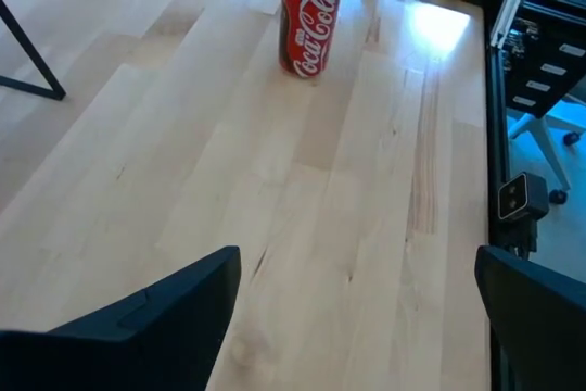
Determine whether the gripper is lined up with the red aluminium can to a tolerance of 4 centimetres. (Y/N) N
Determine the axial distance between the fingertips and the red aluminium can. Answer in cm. 36.9
